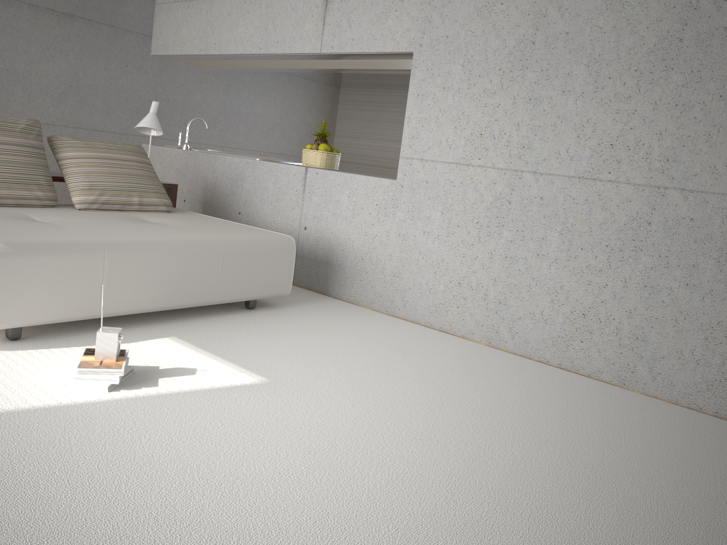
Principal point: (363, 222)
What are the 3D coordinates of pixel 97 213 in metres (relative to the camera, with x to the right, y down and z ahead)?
(-1.85, -0.06, 4.38)

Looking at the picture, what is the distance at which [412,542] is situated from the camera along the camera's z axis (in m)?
1.88

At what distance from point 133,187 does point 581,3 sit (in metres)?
3.38

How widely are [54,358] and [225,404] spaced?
922 millimetres

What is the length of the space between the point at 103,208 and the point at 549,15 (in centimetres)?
335

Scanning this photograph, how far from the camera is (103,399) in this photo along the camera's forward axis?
2.60 meters

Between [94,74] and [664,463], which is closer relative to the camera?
[664,463]

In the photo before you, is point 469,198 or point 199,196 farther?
point 199,196

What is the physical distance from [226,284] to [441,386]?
156cm

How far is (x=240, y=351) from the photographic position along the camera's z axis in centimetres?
343

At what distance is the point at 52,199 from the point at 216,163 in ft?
6.15

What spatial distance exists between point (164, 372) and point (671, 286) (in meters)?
2.75

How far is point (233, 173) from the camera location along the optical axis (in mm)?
5879

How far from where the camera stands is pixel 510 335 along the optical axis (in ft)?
13.5

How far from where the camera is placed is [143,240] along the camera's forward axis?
3.58 meters

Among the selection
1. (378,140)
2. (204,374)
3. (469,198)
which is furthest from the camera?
(378,140)

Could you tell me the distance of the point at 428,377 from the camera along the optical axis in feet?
11.2

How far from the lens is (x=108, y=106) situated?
740 cm

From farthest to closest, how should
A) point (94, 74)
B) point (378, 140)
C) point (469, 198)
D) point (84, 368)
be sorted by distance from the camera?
point (378, 140)
point (94, 74)
point (469, 198)
point (84, 368)

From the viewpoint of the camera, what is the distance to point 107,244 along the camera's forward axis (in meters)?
3.39

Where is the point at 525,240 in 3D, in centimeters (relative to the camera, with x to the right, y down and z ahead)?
(105, 12, 407)

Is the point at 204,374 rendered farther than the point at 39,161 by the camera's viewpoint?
No

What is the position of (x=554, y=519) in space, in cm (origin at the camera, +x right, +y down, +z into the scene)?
(64, 100, 211)
